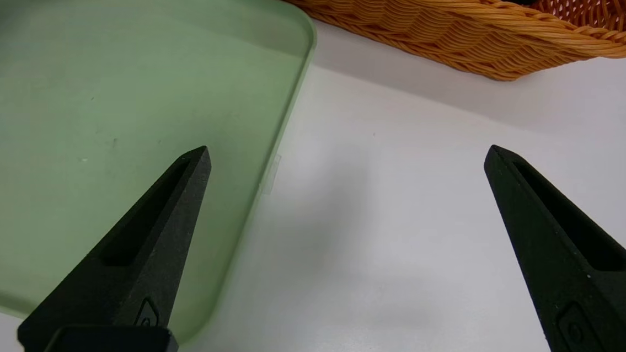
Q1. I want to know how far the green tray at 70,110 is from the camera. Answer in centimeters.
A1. Around 24.8 cm.

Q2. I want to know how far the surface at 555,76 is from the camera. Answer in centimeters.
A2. Around 31.8 cm.

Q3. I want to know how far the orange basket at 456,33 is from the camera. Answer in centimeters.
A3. Around 25.7 cm.

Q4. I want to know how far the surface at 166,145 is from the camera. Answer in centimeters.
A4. Around 24.8 cm.

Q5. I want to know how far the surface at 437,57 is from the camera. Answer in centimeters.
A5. Around 30.1 cm.

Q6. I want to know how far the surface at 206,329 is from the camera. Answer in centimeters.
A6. Around 21.2 cm.

